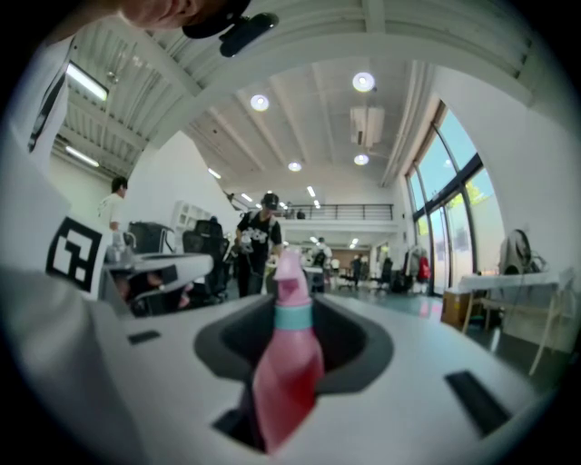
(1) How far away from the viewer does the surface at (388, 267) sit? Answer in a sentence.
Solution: Relative to the camera, the surface at (388, 267) sits at a depth of 3.81 meters.
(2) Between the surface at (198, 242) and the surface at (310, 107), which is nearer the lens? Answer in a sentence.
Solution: Of the surface at (310, 107) and the surface at (198, 242), the shallower in depth is the surface at (198, 242).
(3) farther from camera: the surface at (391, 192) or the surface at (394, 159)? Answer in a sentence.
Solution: Of the two, the surface at (391, 192) and the surface at (394, 159), the farther is the surface at (391, 192).
